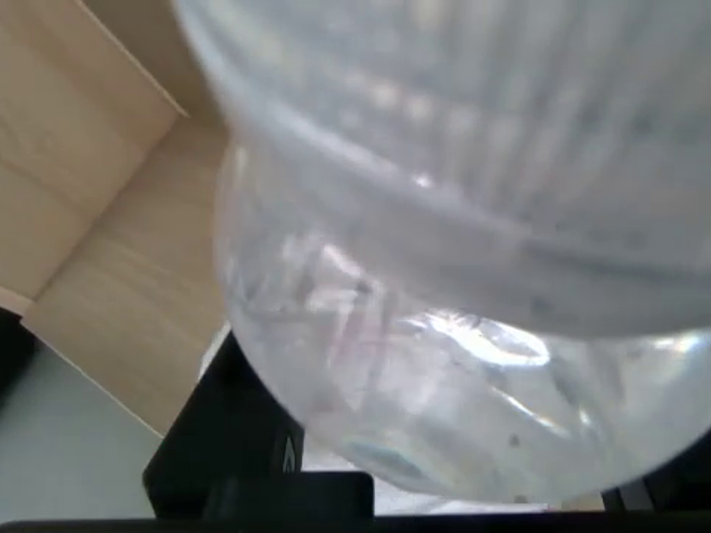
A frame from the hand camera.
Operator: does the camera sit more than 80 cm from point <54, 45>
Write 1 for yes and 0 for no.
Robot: 0
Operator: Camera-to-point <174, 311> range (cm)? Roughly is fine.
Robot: 51 cm
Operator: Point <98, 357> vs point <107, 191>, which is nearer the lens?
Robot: point <98, 357>
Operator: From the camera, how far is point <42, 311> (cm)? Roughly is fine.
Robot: 60 cm
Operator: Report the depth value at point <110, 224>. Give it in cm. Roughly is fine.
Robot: 64 cm
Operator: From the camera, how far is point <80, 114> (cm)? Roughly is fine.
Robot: 58 cm
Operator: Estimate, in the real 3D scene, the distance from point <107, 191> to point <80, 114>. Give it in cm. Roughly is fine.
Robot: 10 cm
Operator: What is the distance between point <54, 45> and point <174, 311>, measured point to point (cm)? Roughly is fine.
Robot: 32 cm
